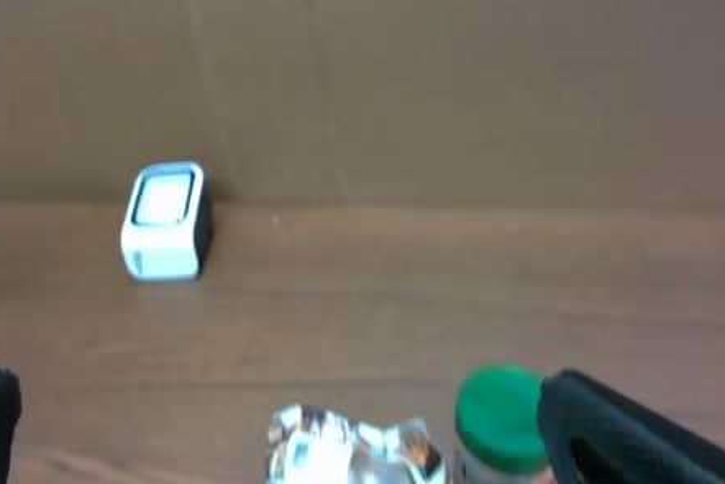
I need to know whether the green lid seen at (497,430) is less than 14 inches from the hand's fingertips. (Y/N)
Y

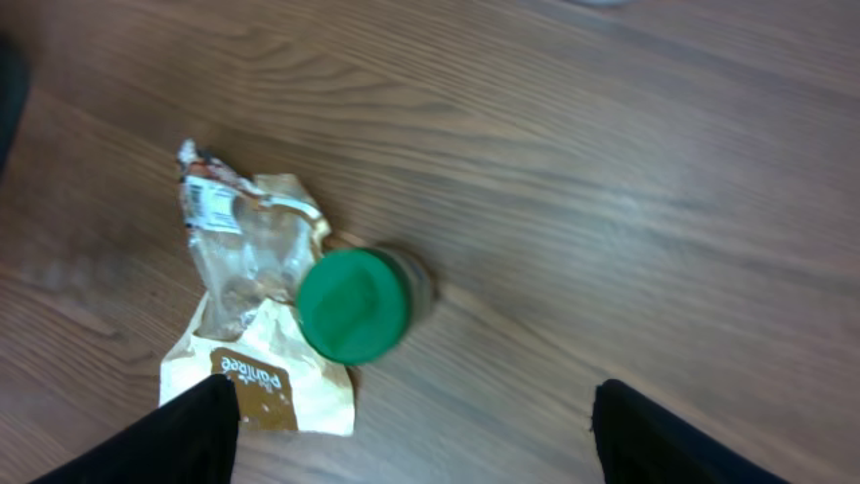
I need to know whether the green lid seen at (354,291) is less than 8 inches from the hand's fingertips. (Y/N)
Y

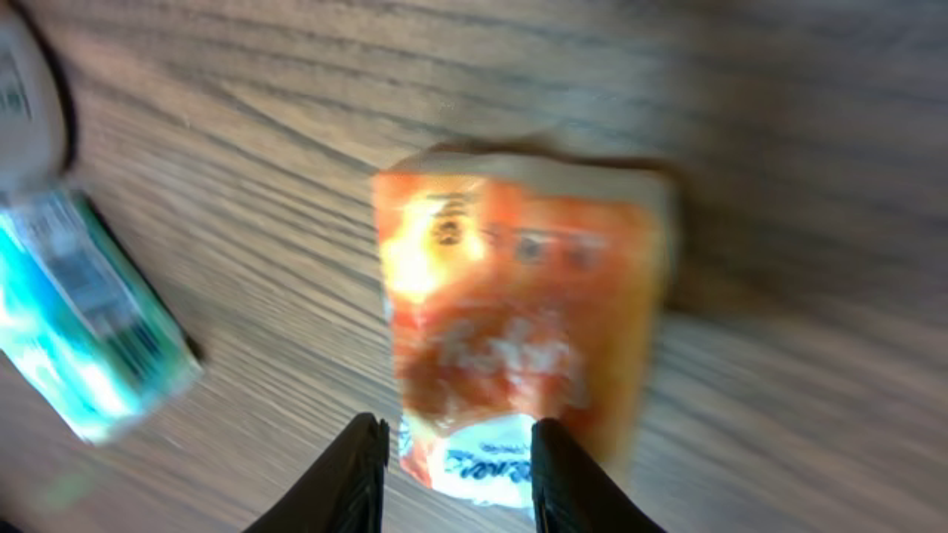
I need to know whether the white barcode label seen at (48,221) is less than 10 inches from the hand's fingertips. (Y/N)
Y

